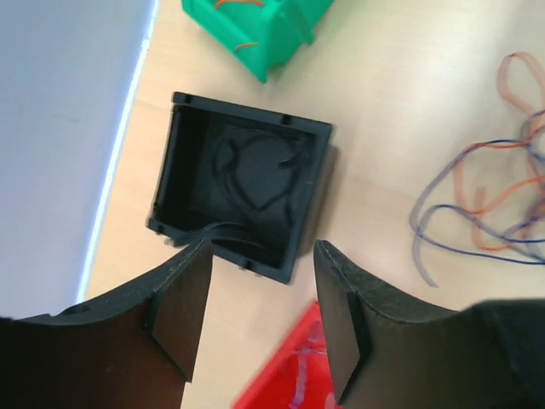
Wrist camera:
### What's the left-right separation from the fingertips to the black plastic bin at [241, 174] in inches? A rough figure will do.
1 to the left

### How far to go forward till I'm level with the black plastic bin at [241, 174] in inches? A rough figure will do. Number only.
6

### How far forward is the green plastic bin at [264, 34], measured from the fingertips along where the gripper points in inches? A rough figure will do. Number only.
7

